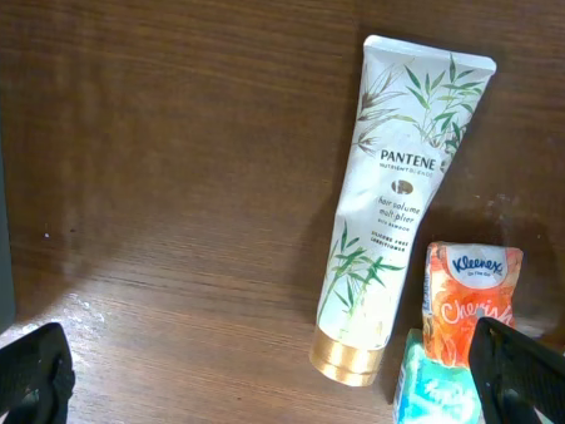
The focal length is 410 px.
<question>Would the jaws have to travel up or down in the wrist-cam image to be aimed directly at the Pantene tube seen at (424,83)?</question>
<answer>Up</answer>
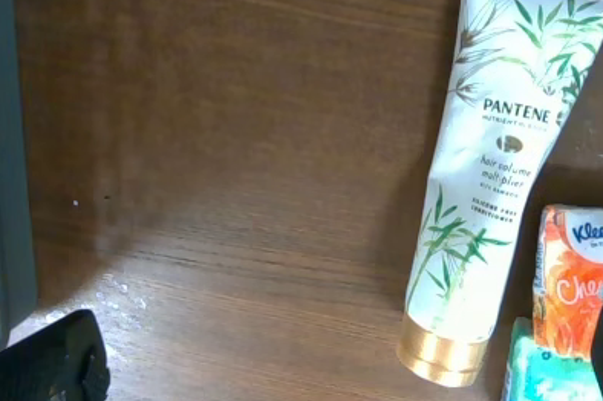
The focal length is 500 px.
<question>Would the jaws have to travel up or down in the wrist-cam image to be aimed directly at the Pantene tube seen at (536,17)?</question>
<answer>Up</answer>
